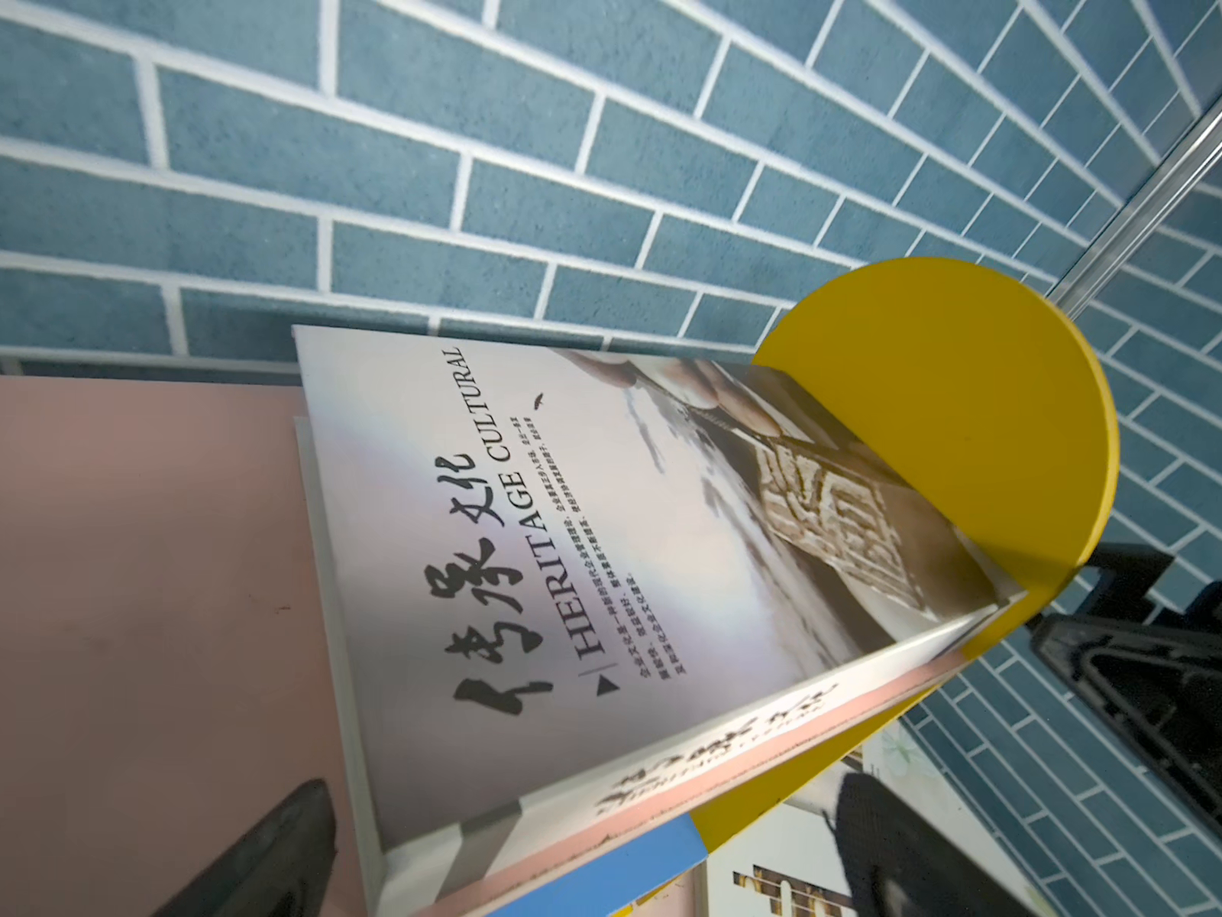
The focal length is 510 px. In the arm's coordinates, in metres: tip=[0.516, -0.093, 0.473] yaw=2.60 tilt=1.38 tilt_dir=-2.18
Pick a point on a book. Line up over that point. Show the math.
Book: at (635, 575)
Where the gripper would land: (530, 866)
Gap right in the picture ≈ 0.021 m
Gap up in the picture ≈ 0.065 m
Picture right, in the arm's axes = (cos(yaw), sin(yaw)) = (cos(2.60), sin(2.60)) = (-0.857, 0.516)
Picture up, in the arm's axes = (-sin(yaw), cos(yaw)) = (-0.516, -0.857)
Move = gap right · picture right + gap up · picture up = 0.021 · (-0.857, 0.516) + 0.065 · (-0.516, -0.857) = (-0.052, -0.045) m
Target = tip + move = (0.516, -0.093) + (-0.052, -0.045) = (0.464, -0.138) m
Distance to move = √((-0.052)² + (-0.045)²) = 0.069 m
Lined up already (within 0.02 m)? 0.069 ≥ 0.02, so no
